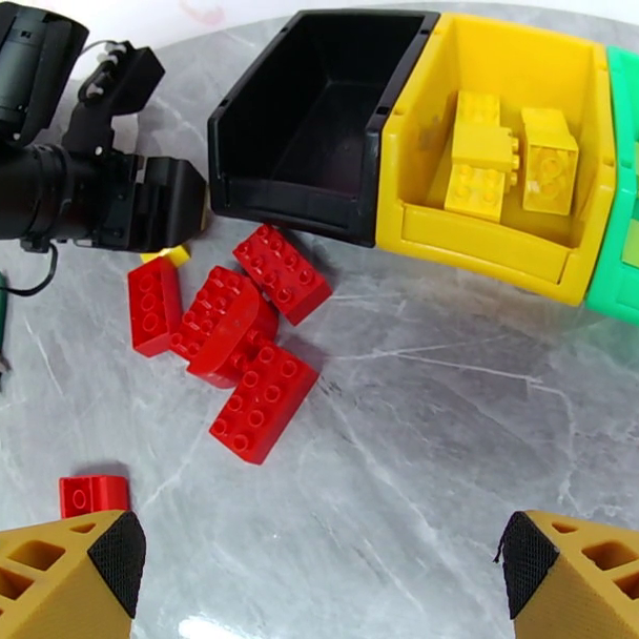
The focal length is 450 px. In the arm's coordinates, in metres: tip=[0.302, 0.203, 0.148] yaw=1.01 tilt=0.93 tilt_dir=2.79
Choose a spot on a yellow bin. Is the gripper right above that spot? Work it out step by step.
Yellow bin: pixel (475, 235)
Going straight down, the gripper lands at: (398, 522)
Gap right in the picture ~ 0.055 m
Gap up in the picture ~ 0.136 m
Picture right, in the arm's axes = (cos(yaw), sin(yaw)) = (cos(1.01), sin(1.01)) = (0.532, 0.847)
Picture up, in the arm's axes = (-sin(yaw), cos(yaw)) = (-0.847, 0.532)
Move = gap right * picture right + gap up * picture up = 0.055 * (0.532, 0.847) + 0.136 * (-0.847, 0.532) = (-0.086, 0.119) m
Target = tip + move = (0.302, 0.203) + (-0.086, 0.119) = (0.216, 0.322) m
Distance to move = sqrt((-0.086)**2 + 0.119**2) = 0.147 m
Lined up (within 0.02 m)? 0.147 >= 0.02, so no
